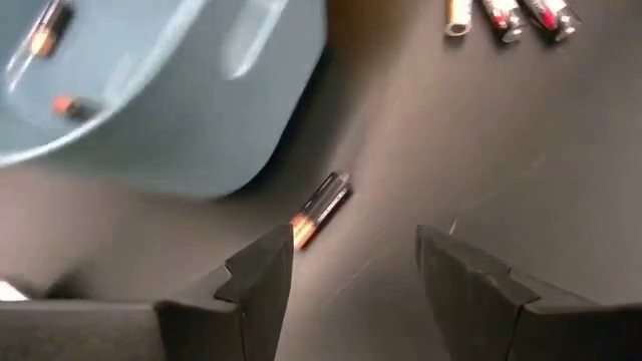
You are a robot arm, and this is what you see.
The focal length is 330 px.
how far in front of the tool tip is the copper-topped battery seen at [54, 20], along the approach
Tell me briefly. The copper-topped battery seen at [54, 20]: 21.0 cm.
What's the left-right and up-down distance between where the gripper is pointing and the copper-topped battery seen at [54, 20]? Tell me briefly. I'd say 24.2 cm left and 9.3 cm up.
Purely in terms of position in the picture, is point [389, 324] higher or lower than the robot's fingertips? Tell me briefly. In the picture, point [389, 324] appears lower than the robot's fingertips.
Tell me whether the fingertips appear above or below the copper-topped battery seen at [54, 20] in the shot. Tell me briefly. In the shot, the fingertips are below the copper-topped battery seen at [54, 20].
